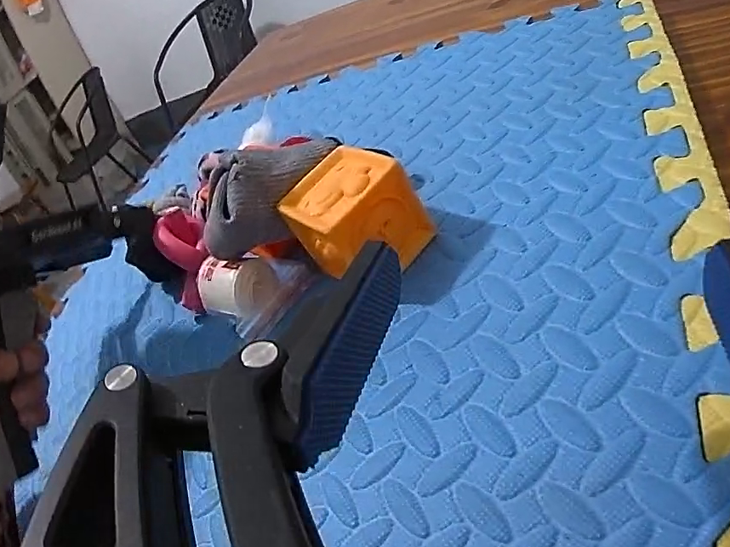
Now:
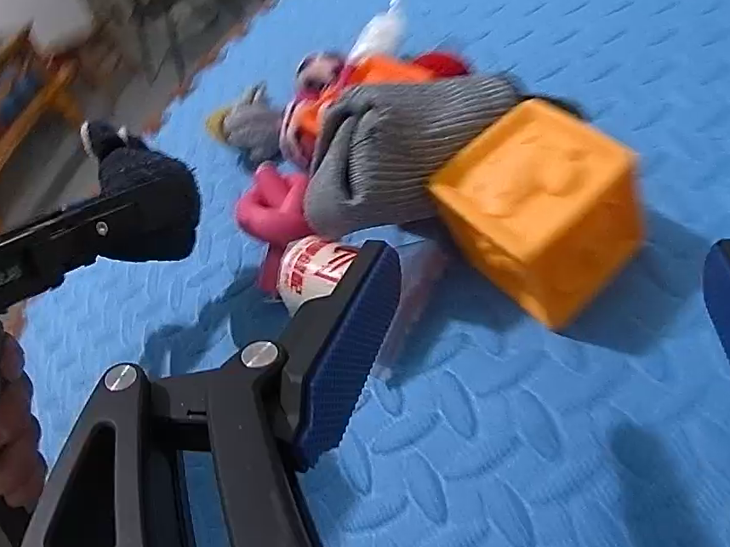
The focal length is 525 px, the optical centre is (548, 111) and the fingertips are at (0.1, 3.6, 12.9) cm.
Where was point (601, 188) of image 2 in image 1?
[376, 184]
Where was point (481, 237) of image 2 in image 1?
[314, 236]
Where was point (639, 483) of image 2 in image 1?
[440, 388]
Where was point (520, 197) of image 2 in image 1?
[331, 202]
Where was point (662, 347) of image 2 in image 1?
[451, 296]
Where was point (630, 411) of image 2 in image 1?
[429, 340]
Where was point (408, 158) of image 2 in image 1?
[263, 190]
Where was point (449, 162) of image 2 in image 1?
[290, 191]
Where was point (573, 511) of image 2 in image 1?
[394, 415]
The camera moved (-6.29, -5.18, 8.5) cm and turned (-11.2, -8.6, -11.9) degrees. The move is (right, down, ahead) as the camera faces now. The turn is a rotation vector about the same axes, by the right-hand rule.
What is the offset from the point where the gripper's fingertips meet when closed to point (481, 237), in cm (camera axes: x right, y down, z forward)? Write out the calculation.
In image 1: (314, 236)
Lens distortion: large, but it mostly cancels out here
With the camera's turn undone = (314, 236) rotated by (11.2, 8.6, 11.9) degrees = (397, 89)
Parallax in y = 89 − 237 = -148 px
Pixels from centre = 89 − 111 = -22 px
Depth = (focal length × move down − pixels from centre × move ahead) ÷ parallax = (525 × (-5.18) − (-22) × 8.5) ÷ (-148) = (-2719.5 − (-187)) ÷ (-148) = -2532.5 ÷ (-148) = 17.1 cm
Right of the camera = (x − centre x) × depth ÷ focal length = (481 − 548) × 17.1 ÷ 525 = -2.2 cm
Down from the camera = (y − centre y) × depth ÷ focal length = (237 − 111) × 17.1 ÷ 525 = 4.1 cm
From the fingertips = (right, down, depth) − fingertips = (-2.2, 4.1, 17.1) − (0.1, 3.6, 12.9) = (-2.3, 0.5, 4.2) cm
Between the fingers? no
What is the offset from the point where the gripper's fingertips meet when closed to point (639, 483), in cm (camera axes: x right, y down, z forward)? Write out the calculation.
In image 1: (440, 388)
Lens distortion: too large to triangulate
Depth ≈ 13.6 cm
Right of the camera ≈ 2.9 cm
Down from the camera ≈ 12.0 cm
From the fingertips = (right, down, depth) − fingertips = (2.9, 12.0, 13.6) − (0.1, 3.6, 12.9) = (2.8, 8.4, 0.7) cm
Between the fingers? no
